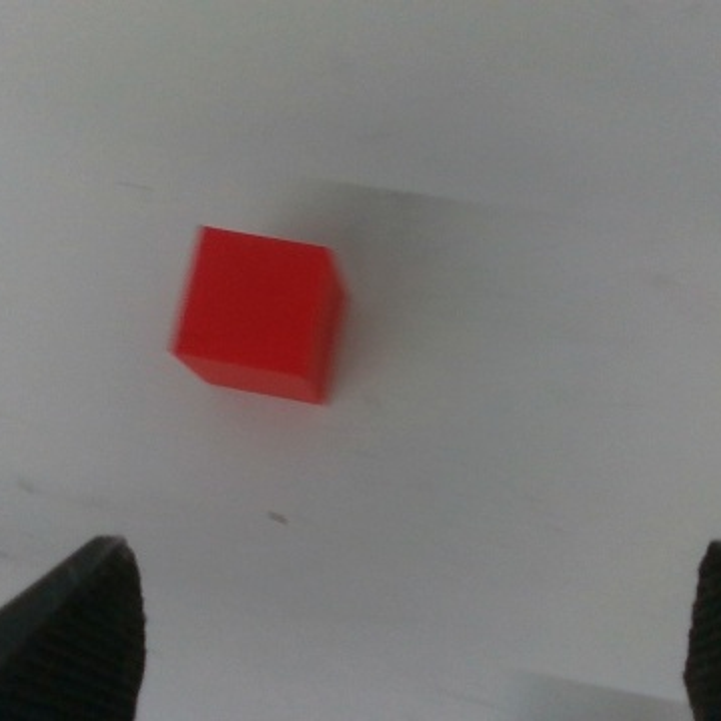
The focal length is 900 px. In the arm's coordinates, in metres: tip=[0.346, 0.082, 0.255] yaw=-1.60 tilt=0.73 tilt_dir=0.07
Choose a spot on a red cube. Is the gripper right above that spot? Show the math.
Red cube: pixel (259, 317)
Where the gripper would land: (443, 685)
Offset right in the picture ≈ -0.062 m
Offset up in the picture ≈ 0.122 m
Picture right, in the arm's axes = (cos(yaw), sin(yaw)) = (cos(-1.60), sin(-1.60)) = (-0.029, -1.000)
Picture up, in the arm's axes = (-sin(yaw), cos(yaw)) = (1.000, -0.029)
Move = offset right × picture right + offset up × picture up = -0.062 × (-0.029, -1.000) + 0.122 × (1.000, -0.029) = (0.124, 0.058) m
New position = tip + move = (0.346, 0.082) + (0.124, 0.058) = (0.470, 0.140) m
Length of the move = √(0.124² + 0.058²) = 0.137 m
Lined up (within 0.02 m)? 0.137 ≥ 0.02, so no
